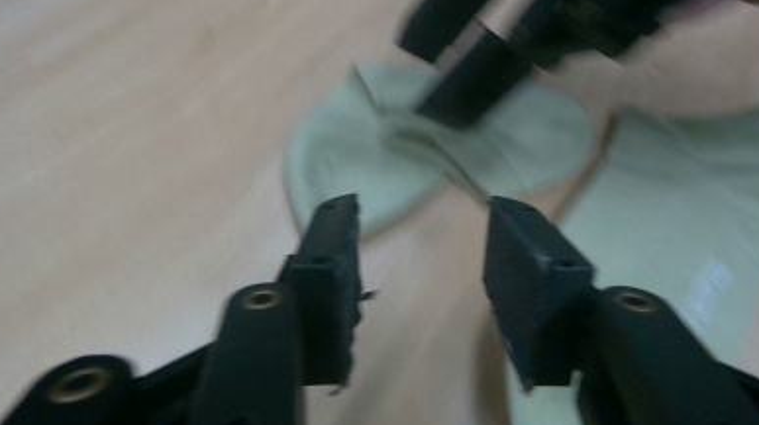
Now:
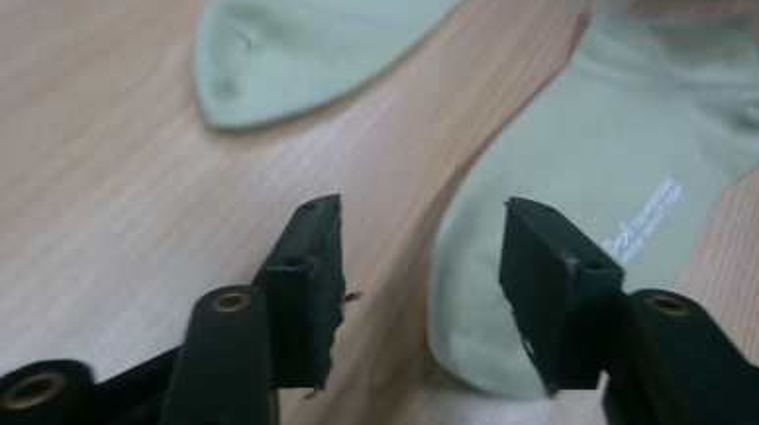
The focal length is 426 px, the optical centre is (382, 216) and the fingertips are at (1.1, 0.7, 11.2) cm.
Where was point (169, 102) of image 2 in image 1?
[267, 212]
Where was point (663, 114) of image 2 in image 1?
[698, 199]
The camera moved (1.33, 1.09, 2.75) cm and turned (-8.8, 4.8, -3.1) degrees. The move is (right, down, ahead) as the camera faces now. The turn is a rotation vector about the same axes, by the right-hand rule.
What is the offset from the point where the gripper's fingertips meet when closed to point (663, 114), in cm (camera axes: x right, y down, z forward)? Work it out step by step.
In image 1: (698, 199)
Lens distortion: small
Without the rotation = (698, 199) rotated by (8.8, -4.8, 3.1) degrees = (652, 151)
Parallax in y = 151 - 114 = 37 px
Pixels from centre = 151 - 216 = -65 px
Depth = (focal length * move down - pixels from centre * move ahead) / parallax = (426 * 1.09 - (-65) * 2.75) / 37 = (464.34 - (-178.75)) / 37 = 643.09 / 37 = 17.4 cm
Right of the camera = (x - centre x) * depth / focal length = (663 - 382) * 17.4 / 426 = 11.5 cm
Down from the camera = (y - centre y) * depth / focal length = (114 - 216) * 17.4 / 426 = -4.2 cm
From the fingertips = (right, down, depth) - fingertips = (11.5, -4.2, 17.4) - (1.1, 0.7, 11.2) = (10.4, -4.9, 6.2) cm
Between the fingers? no
